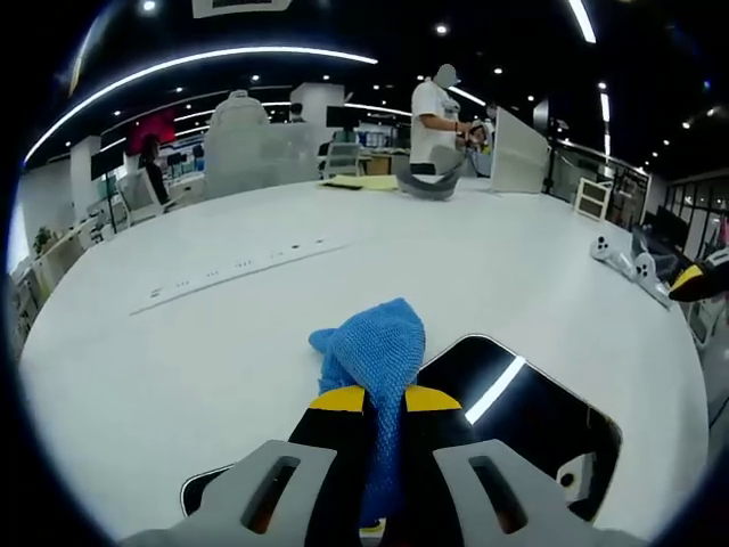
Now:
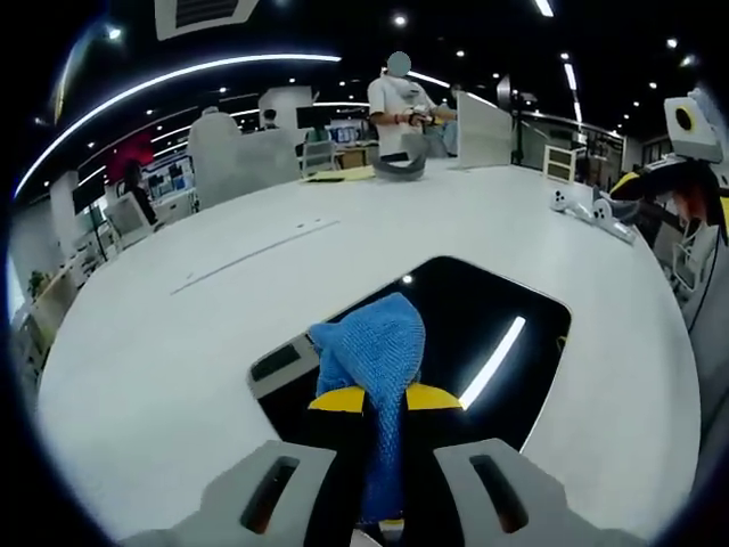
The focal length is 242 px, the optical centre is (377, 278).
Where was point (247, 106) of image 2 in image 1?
[279, 97]
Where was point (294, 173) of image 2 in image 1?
[314, 173]
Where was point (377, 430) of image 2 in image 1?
on the gripper
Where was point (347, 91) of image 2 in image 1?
[381, 96]
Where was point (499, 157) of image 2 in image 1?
[531, 184]
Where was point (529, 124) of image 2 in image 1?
[557, 152]
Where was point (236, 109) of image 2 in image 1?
[267, 99]
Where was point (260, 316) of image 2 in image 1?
[208, 392]
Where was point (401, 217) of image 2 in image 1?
[424, 251]
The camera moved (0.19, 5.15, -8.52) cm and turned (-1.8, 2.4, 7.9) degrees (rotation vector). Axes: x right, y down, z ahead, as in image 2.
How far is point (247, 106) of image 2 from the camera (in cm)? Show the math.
Match in image 1: (279, 97)
Lens distortion: too large to triangulate
Depth ≈ 420.6 cm
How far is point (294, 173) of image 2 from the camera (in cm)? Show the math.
Match in image 1: (314, 173)
Lens distortion: too large to triangulate
Depth ≈ 93.7 cm
